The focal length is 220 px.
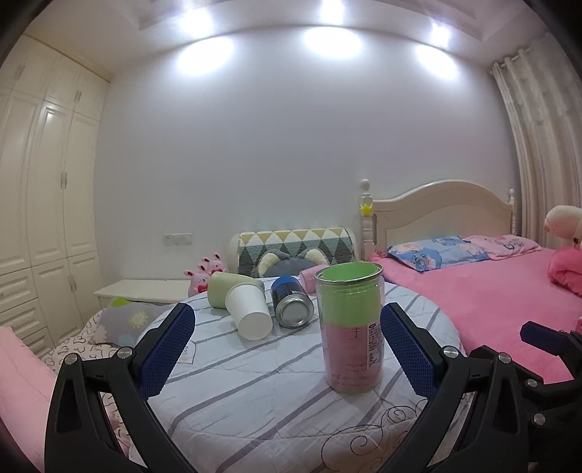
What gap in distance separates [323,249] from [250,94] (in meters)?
1.18

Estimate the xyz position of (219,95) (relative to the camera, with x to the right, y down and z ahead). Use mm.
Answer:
(-491, -1049, 1345)

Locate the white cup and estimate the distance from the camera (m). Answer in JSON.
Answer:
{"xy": [248, 312], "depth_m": 0.308}

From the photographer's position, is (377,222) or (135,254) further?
(135,254)

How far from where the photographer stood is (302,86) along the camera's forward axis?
1.32 meters

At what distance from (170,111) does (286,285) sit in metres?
1.71

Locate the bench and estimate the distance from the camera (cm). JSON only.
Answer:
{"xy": [255, 382], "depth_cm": 21.7}

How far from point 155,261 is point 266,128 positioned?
1.26 meters

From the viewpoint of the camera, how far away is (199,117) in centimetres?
136.7

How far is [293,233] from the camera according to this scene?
1353 mm

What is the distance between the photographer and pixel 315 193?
140.6cm

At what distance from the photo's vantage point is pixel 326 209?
1413mm

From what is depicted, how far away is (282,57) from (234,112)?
1.989ft

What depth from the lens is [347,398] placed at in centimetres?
18.2

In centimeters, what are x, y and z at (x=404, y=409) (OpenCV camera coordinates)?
(11.4, 16.4, 14.7)

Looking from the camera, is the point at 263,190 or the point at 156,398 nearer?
the point at 156,398

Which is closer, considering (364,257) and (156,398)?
(156,398)

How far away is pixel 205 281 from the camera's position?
32.99 inches

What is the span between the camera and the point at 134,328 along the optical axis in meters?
0.90
